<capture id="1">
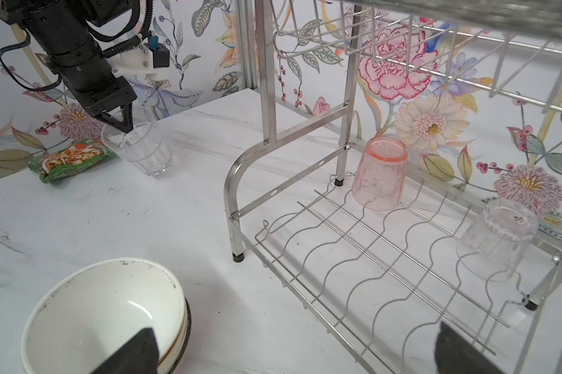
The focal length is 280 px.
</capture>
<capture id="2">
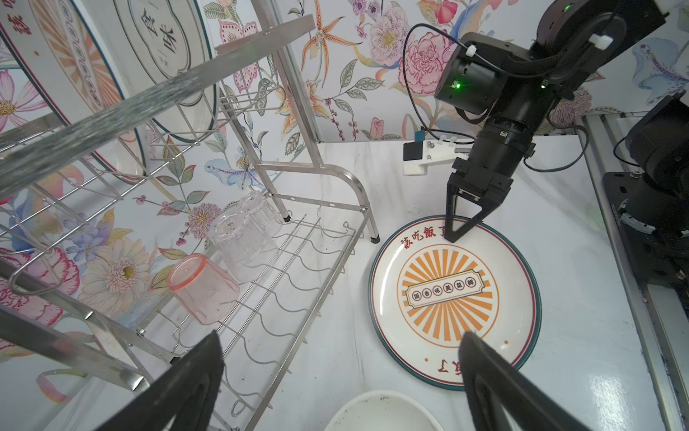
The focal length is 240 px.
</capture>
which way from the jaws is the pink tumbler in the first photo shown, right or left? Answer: Right
